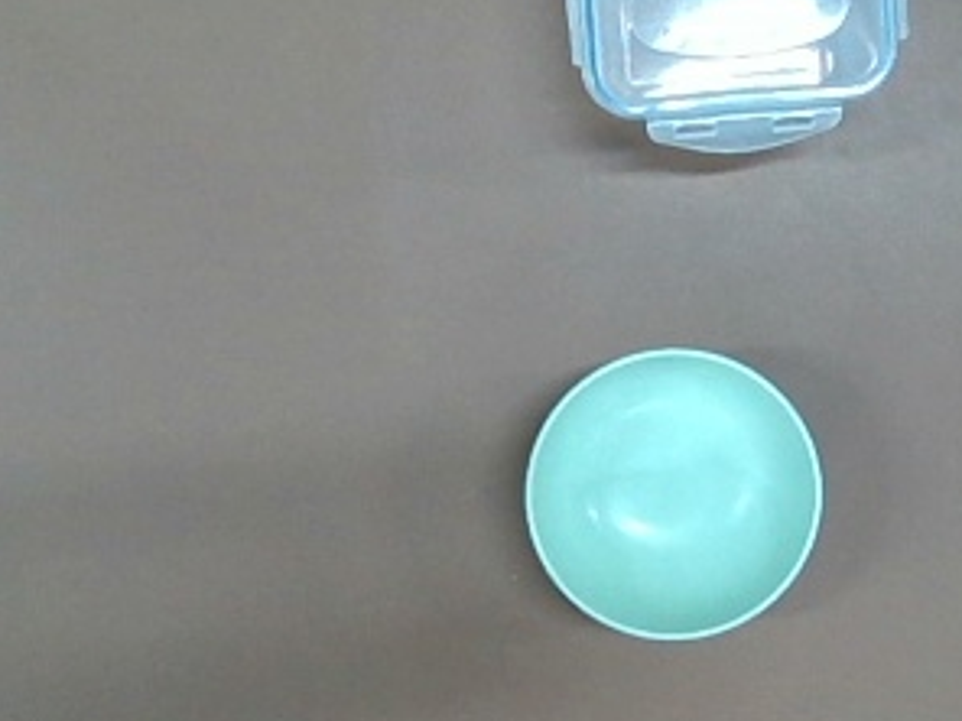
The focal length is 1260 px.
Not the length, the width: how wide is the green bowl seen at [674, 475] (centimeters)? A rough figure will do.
Around 14 cm
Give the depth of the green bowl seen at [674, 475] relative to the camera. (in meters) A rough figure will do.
Around 0.61 m
